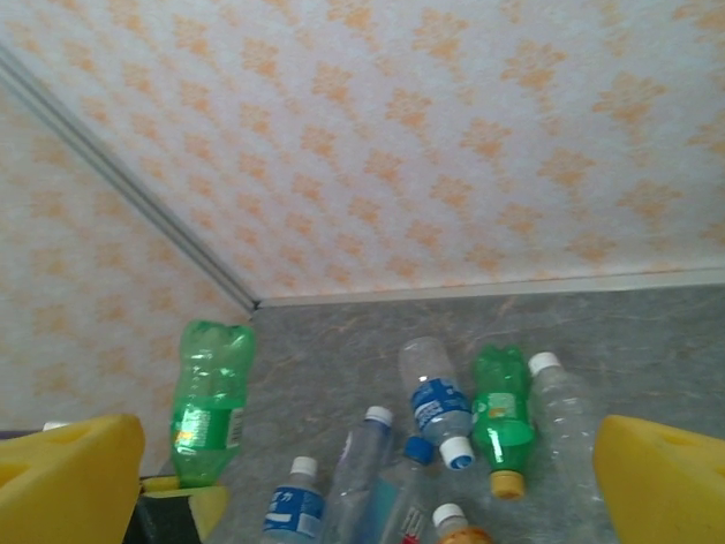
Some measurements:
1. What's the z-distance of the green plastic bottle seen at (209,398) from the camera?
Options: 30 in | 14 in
14 in
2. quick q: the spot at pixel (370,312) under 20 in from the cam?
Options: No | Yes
No
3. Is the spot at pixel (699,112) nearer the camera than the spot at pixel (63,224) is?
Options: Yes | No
Yes
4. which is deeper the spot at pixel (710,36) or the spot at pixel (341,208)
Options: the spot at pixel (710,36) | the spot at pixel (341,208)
the spot at pixel (341,208)
